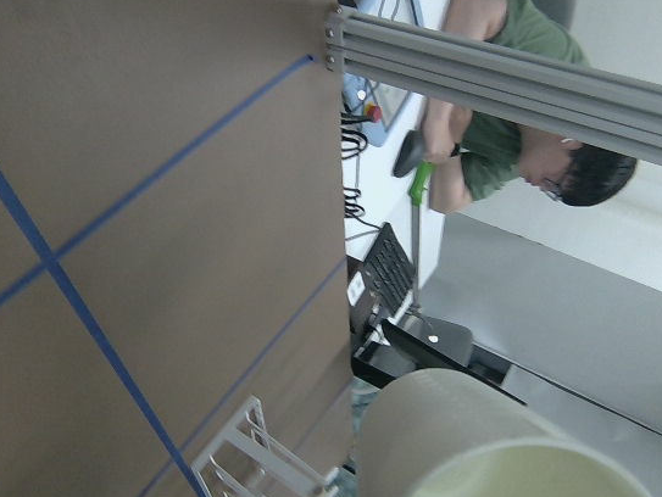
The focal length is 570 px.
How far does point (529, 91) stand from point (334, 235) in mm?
495

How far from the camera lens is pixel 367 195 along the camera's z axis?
1134mm

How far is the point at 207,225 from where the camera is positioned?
0.622 m

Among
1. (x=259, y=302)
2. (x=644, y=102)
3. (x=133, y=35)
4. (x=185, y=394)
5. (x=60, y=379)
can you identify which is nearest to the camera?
(x=133, y=35)

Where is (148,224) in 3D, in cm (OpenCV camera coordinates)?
(-17.3, -2.2, 53.4)

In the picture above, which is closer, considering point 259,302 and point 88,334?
point 88,334

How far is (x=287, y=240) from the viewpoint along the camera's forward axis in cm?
81.3

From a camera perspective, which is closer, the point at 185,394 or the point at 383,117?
the point at 185,394

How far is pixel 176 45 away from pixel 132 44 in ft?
0.153

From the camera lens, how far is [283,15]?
57.2cm

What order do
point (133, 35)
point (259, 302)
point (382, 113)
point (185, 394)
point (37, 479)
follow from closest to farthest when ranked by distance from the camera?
point (133, 35) → point (37, 479) → point (185, 394) → point (259, 302) → point (382, 113)

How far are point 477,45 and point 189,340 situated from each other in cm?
46.7

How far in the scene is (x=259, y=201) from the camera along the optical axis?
2.266ft

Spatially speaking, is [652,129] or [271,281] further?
[271,281]

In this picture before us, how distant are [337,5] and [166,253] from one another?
13.09 inches

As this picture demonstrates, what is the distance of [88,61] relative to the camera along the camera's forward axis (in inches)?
15.71

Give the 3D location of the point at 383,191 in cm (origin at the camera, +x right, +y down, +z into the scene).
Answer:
(11.1, -12.0, 120.0)

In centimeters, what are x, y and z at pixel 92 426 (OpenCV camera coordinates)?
(-25.1, 18.8, 59.5)

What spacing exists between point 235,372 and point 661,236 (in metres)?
2.178

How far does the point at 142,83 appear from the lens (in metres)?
0.452

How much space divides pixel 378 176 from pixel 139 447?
2.247 ft

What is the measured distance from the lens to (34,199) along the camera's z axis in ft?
1.350

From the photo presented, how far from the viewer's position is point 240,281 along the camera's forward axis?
743mm
